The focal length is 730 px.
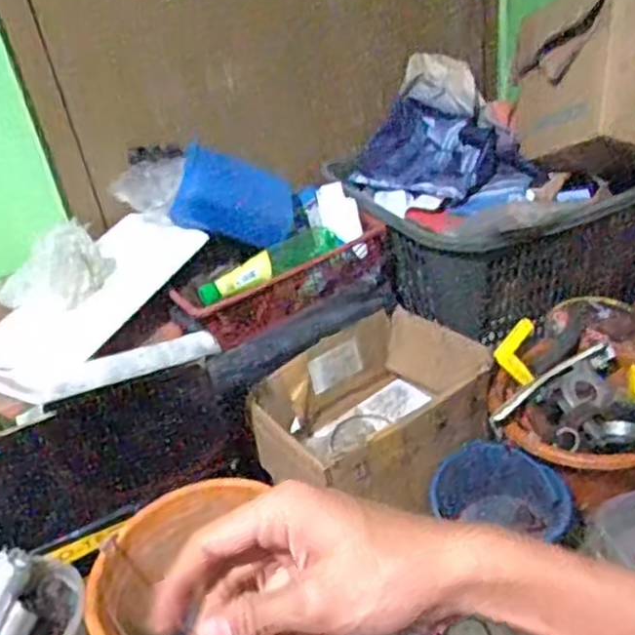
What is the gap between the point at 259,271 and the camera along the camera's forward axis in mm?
1059

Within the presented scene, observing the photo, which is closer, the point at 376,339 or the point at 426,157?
the point at 376,339

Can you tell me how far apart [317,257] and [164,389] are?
306 mm

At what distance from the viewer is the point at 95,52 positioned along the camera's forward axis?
107.2 cm

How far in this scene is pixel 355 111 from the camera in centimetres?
132.8

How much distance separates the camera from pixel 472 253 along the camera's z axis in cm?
110.7

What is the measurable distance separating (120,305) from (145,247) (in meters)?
0.10

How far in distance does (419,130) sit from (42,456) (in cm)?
83.0

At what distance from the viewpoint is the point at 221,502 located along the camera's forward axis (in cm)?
92.8

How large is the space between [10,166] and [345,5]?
60.8cm

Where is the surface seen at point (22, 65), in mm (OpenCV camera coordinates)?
(-412, -352, 1042)

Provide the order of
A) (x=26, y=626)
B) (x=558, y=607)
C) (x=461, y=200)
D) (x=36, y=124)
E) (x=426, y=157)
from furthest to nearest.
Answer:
(x=426, y=157) > (x=461, y=200) > (x=36, y=124) > (x=26, y=626) > (x=558, y=607)

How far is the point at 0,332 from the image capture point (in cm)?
99.3

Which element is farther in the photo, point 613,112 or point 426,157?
point 426,157

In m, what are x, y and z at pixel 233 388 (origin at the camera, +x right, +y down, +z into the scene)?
(-0.118, 0.101, 1.037)

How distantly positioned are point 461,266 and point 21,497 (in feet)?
2.29

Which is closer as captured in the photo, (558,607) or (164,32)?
(558,607)

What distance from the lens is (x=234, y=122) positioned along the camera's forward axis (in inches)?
48.66

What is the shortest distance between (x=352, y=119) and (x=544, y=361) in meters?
0.56

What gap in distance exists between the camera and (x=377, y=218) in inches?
45.35

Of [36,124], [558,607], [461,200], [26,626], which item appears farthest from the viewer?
[461,200]

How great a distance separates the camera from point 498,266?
110.0 centimetres

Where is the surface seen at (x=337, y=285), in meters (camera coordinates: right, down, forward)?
(0.031, -0.050, 1.128)
